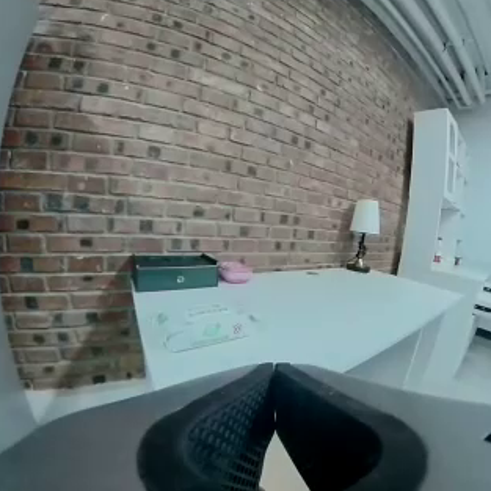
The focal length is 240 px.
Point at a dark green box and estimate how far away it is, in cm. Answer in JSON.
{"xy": [174, 273], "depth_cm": 66.4}
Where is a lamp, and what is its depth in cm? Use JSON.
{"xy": [364, 220], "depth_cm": 126.6}
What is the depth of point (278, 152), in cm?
100.1
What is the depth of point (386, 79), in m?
1.463
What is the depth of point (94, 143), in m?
0.585
